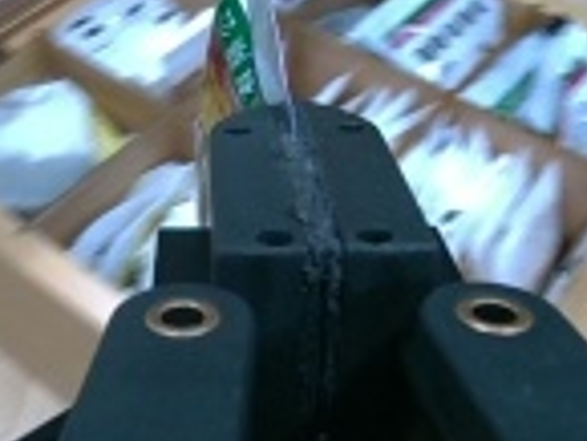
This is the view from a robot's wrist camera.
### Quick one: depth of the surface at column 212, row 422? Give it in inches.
2.5in

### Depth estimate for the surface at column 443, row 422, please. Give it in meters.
0.074m

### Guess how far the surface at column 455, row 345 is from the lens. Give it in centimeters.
7.4cm

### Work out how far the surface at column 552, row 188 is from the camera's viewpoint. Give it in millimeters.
302mm

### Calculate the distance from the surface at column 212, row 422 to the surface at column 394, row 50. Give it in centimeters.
28.0cm

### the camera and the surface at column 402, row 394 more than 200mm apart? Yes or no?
no

